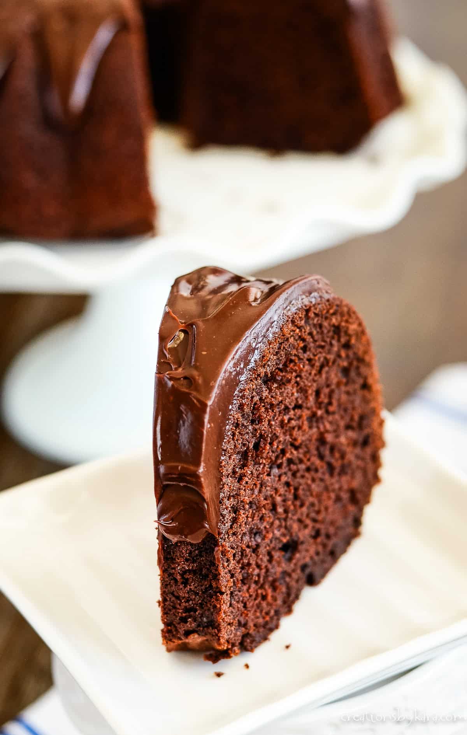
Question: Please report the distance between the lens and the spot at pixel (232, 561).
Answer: 33.4 centimeters

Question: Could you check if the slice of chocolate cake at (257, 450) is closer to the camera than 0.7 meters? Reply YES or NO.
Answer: YES

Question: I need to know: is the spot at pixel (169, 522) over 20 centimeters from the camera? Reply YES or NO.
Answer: YES

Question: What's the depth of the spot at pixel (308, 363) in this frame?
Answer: 35.1 centimeters

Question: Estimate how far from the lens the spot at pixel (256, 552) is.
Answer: 34.6 centimeters

